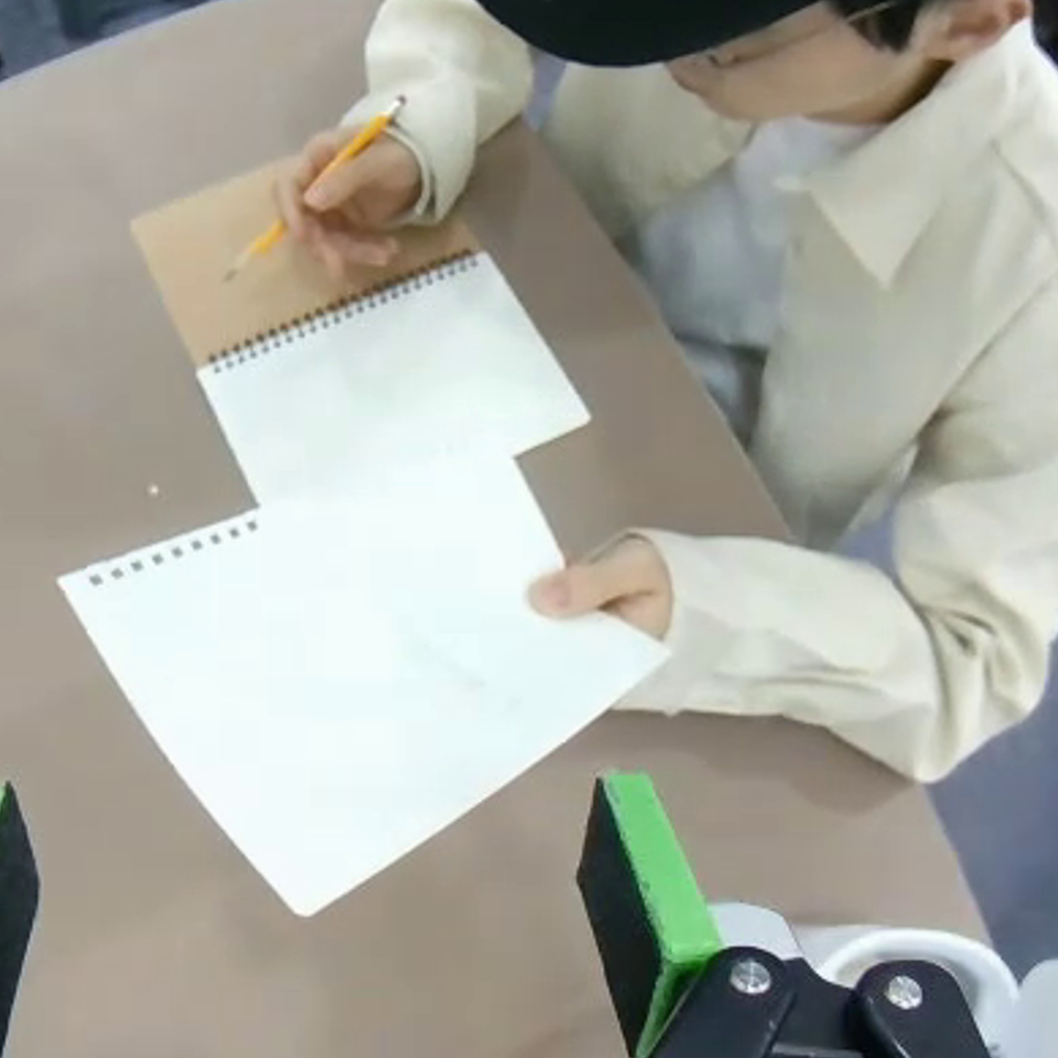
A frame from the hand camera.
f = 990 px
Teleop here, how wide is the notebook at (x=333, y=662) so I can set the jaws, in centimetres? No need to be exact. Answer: 26
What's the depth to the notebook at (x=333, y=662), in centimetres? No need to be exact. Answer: 56
